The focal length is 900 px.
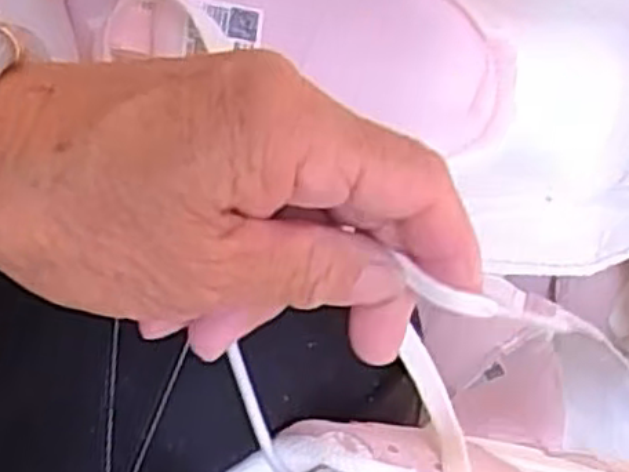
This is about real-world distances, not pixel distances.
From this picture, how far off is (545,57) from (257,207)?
14.6 cm

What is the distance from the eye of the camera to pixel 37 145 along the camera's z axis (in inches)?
7.44

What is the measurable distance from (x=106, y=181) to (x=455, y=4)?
165 millimetres

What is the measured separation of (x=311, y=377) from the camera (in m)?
0.293

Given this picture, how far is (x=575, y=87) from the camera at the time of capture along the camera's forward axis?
0.306 m

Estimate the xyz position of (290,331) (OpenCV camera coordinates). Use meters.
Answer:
(-0.007, 0.030, 0.287)

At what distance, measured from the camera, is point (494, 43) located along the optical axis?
0.309 m

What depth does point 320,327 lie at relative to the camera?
0.947 ft

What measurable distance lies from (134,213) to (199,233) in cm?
1.4

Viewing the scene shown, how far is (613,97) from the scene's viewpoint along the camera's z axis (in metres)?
0.306

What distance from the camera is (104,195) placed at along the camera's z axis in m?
0.189

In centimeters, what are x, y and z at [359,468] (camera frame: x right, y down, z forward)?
(1.4, 6.9, 26.5)

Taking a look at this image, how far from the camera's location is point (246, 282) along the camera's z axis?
0.205 meters

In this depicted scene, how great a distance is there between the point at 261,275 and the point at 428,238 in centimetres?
4.2

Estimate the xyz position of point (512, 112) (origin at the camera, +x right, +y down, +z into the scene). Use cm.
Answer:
(7.0, -4.3, 31.2)

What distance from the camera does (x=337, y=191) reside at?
20.6cm

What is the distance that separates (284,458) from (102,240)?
125 millimetres
